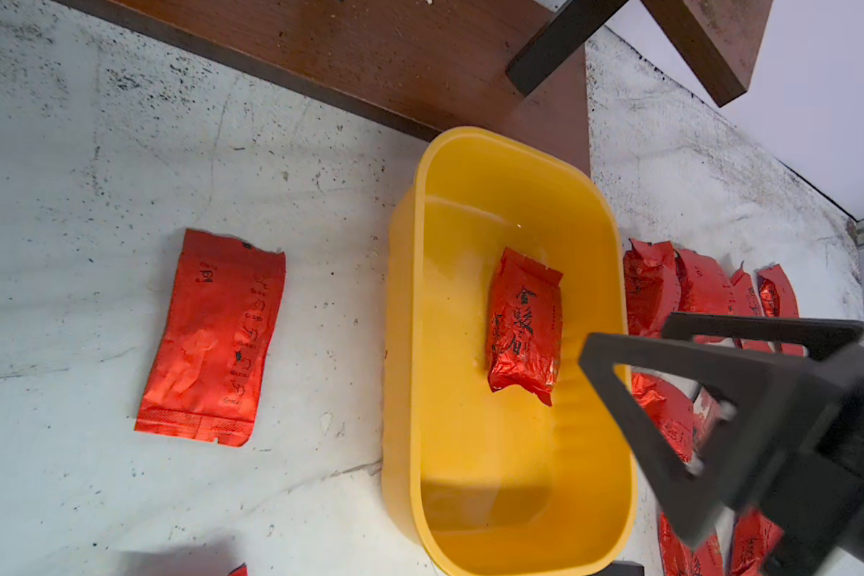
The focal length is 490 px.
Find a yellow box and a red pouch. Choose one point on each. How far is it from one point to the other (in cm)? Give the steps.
Yellow box: pixel (508, 477), depth ≈ 33.9 cm
Red pouch: pixel (200, 402), depth ≈ 24.8 cm
Difference in the image plane ≈ 18.1 cm
Depth difference = 33.9 - 24.8 = 9.1 cm
Distance = √(difference in the image plane² + depth difference²) = √(18.1² + 9.1²) = 20.3 cm
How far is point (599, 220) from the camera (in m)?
0.346
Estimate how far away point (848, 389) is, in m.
0.139
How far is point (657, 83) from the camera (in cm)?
52.3
